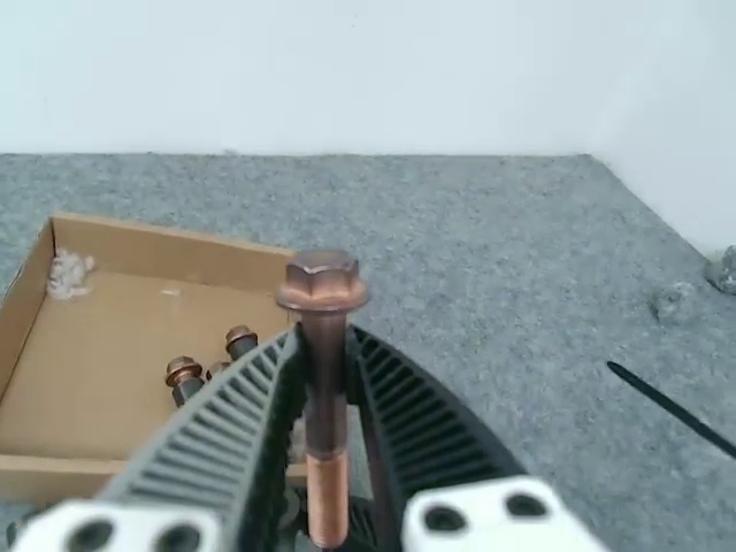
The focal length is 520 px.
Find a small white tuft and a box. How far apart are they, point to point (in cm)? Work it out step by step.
Small white tuft: pixel (68, 273), depth ≈ 31.3 cm
Box: pixel (116, 334), depth ≈ 30.9 cm
Offset in the image plane ≈ 4.7 cm
Depth offset = 31.3 - 30.9 = 0.4 cm
Total distance = sqrt(offset in the image plane^2 + depth offset^2) = sqrt(4.7^2 + 0.4^2) = 4.7 cm
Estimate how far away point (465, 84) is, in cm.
54.2
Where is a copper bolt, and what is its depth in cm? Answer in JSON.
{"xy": [323, 381], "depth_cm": 11.7}
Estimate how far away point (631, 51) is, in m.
0.620
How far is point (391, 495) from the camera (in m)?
0.079
